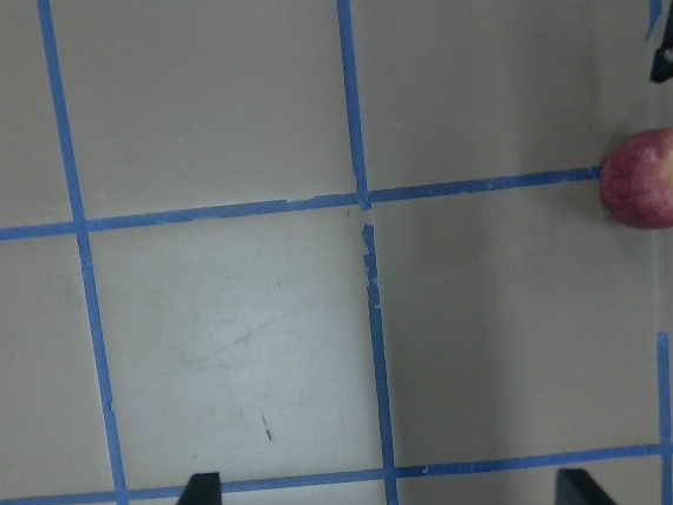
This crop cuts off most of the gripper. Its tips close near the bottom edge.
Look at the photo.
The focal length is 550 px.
Q1. Operator question: is the apple @ (659, 180) to the gripper's left in this view?
A1. No

Q2. Would moving the gripper 0.5 meters in its pointing direction leave it still before the apple @ (659, 180)?
A2. No

